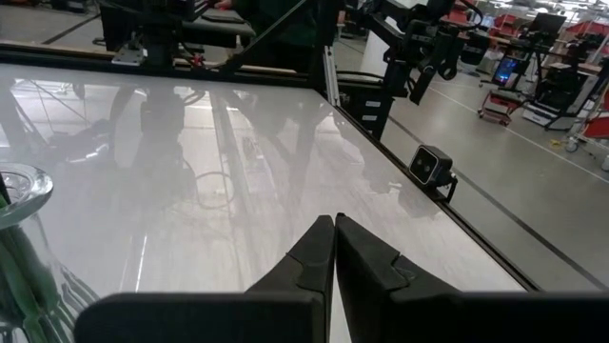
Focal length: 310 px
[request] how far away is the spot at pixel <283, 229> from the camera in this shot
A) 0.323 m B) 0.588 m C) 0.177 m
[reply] A
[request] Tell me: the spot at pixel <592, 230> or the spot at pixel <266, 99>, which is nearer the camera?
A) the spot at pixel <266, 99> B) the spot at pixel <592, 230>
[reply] A
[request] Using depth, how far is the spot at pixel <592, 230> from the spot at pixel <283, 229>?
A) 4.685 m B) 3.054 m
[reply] B
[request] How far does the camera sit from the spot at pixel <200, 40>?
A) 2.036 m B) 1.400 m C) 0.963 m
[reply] C
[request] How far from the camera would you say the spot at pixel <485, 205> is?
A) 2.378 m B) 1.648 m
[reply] A
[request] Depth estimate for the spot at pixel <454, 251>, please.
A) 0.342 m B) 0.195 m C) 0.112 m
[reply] A
